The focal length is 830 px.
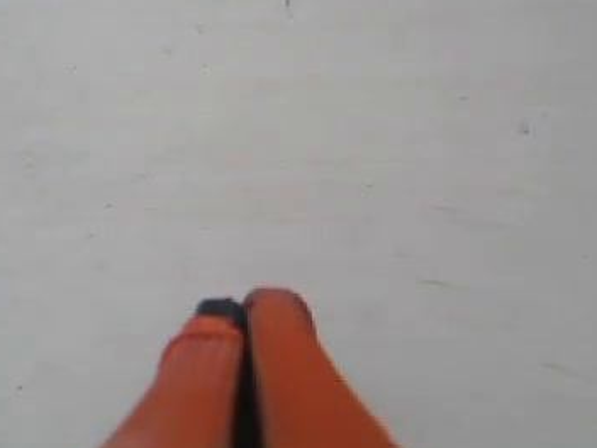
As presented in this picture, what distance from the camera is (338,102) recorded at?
0.435m

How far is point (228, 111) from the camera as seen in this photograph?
44.1 centimetres

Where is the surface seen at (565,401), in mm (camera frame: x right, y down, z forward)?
(91, 60, 301)

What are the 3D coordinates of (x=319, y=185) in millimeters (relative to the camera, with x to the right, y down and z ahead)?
(10, -18, 391)

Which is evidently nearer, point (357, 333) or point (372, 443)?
point (372, 443)

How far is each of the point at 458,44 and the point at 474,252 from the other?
0.154 metres

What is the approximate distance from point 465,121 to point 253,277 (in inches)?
5.37

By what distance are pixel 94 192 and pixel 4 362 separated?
3.90 inches

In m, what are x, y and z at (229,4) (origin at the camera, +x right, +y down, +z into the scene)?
(-0.044, -0.140, 0.522)

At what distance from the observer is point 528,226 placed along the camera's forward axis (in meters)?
0.359

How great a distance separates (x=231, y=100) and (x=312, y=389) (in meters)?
0.367

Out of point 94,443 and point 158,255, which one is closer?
point 94,443

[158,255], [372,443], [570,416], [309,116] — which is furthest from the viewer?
[309,116]

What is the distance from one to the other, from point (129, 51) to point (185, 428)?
0.440 meters

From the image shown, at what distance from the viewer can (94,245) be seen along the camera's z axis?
1.248 ft

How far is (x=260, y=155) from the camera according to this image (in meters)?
0.412

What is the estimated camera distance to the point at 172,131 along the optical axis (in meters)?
0.434

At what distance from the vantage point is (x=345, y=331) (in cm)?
33.1

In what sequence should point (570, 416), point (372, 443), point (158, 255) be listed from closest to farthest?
point (372, 443) < point (570, 416) < point (158, 255)

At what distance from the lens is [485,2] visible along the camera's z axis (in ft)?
1.597

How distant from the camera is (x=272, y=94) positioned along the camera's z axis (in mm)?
446

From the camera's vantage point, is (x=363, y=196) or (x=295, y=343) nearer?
(x=295, y=343)

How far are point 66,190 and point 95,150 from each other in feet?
0.103
